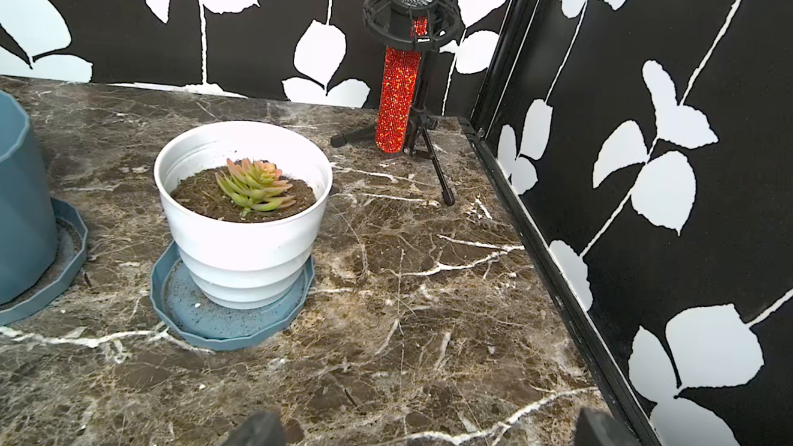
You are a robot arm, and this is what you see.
How far is the blue saucer at 219,328 laterally from where the fingertips are? Reply in plain English. Laterally, the blue saucer at 219,328 lies away from the gripper tips by 17.8 centimeters to the left.
To grab the white pot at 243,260, do I steer left or right? Reply in plain English. To grasp the white pot, the jaws have to slide left.
depth of the white pot
Reply in plain English. The camera depth at the white pot is 30.3 centimeters.
